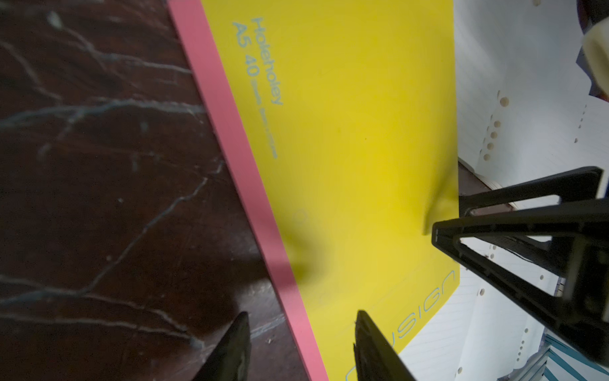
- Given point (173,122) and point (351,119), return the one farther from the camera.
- point (351,119)
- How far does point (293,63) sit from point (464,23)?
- 5 inches
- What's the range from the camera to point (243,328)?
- 3 inches
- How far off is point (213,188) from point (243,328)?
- 2 inches
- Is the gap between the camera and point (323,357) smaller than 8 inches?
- yes
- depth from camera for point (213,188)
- 3 inches
